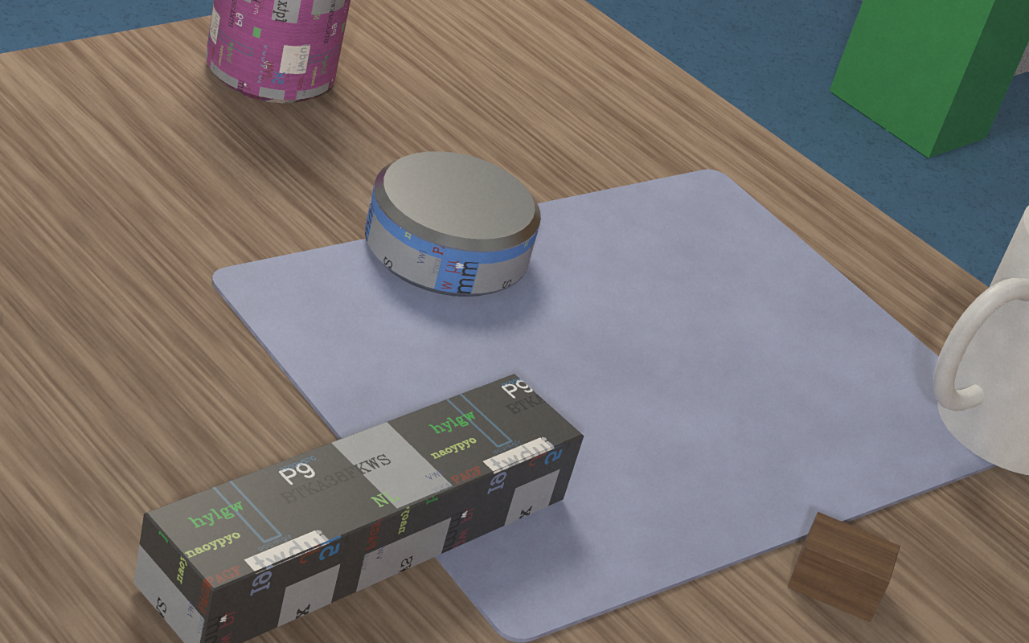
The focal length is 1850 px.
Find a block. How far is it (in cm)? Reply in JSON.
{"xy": [844, 567], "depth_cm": 78.1}
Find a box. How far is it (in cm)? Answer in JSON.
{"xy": [352, 512], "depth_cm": 71.3}
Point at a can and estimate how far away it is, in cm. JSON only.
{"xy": [452, 223], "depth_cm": 89.6}
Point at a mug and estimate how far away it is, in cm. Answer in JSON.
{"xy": [991, 365], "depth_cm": 88.2}
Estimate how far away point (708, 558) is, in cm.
79.7
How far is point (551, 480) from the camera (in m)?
0.79
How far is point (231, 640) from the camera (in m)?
0.69
